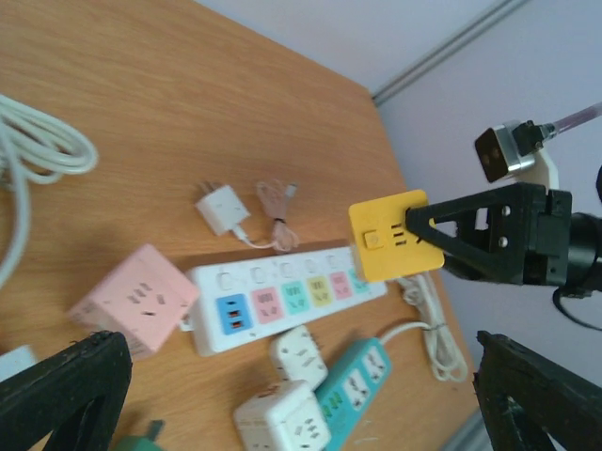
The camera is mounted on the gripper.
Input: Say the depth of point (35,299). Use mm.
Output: 264 millimetres.
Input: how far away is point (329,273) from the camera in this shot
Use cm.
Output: 45.8 centimetres.
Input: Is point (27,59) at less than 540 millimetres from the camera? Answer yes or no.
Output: Yes.
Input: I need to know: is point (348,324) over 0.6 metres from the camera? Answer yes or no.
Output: No.
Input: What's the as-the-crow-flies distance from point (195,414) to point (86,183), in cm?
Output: 22.1 centimetres.
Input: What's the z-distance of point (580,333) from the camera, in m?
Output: 0.634 metres.
